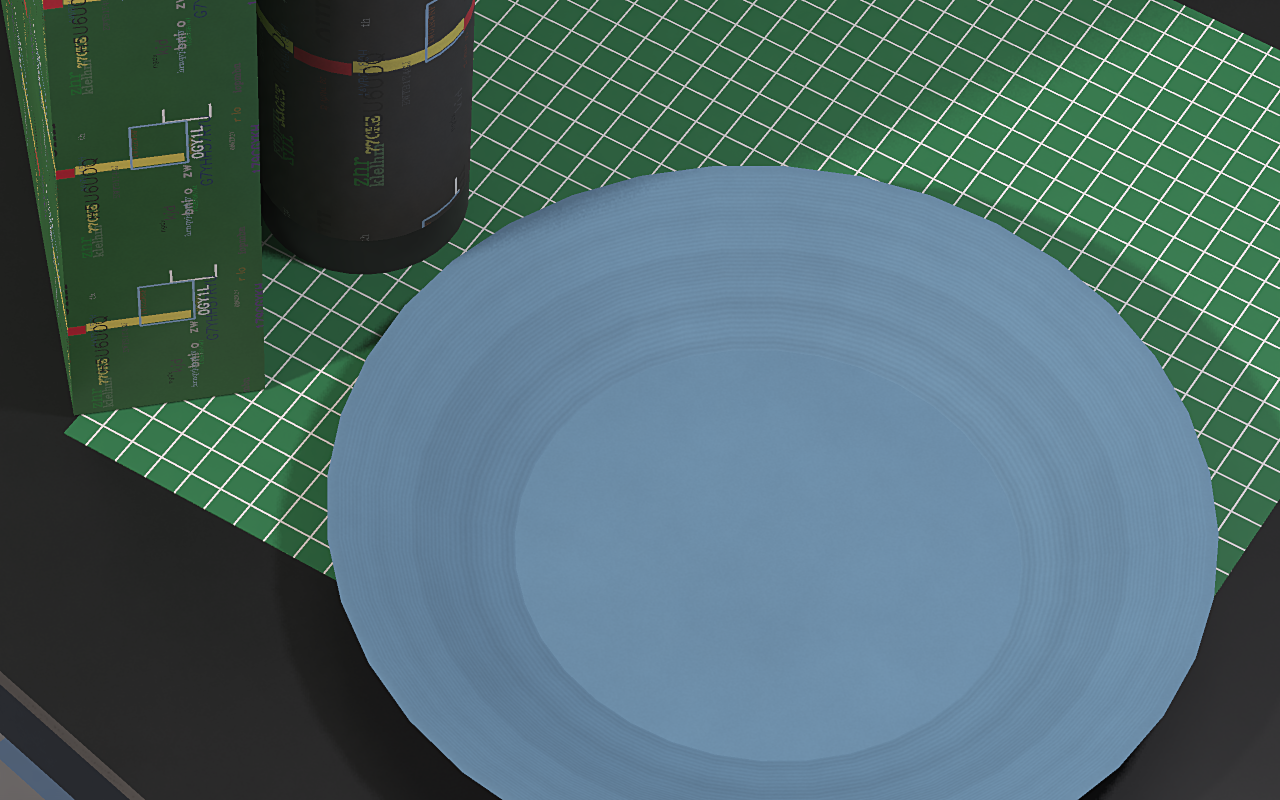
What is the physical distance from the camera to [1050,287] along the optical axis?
1.342 m

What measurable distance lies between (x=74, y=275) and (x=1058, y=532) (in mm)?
276

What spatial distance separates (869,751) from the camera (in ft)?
4.148

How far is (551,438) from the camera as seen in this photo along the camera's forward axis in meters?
1.323

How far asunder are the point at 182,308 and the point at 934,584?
217 millimetres

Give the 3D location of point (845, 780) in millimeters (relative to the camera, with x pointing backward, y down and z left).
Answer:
(-1255, 100, -54)

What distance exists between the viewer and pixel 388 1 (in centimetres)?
127.2

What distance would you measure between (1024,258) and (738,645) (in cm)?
14.7

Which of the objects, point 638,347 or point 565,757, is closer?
point 565,757

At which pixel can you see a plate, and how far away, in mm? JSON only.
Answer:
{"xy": [770, 503], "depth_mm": 1313}

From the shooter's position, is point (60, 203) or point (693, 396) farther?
point (693, 396)

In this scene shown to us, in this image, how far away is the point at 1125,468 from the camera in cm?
131.1

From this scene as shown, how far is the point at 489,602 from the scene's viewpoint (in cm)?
128.5

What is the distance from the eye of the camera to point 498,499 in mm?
1307

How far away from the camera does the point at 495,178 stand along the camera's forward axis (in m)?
1.385

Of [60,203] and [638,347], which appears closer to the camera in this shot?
[60,203]

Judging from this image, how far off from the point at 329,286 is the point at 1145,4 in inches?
10.54

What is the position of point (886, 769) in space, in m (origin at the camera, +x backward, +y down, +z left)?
(-1.258, 0.097, -0.065)
